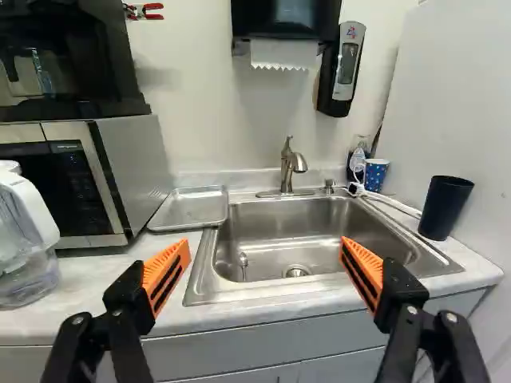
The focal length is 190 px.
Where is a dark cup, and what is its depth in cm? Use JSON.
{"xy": [449, 191], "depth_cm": 46.8}
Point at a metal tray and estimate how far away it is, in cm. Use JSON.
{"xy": [190, 207], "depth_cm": 71.5}
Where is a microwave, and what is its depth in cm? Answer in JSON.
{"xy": [98, 171], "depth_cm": 39.4}
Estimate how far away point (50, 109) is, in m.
0.393
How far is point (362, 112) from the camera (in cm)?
83.2
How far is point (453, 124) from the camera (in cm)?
52.4
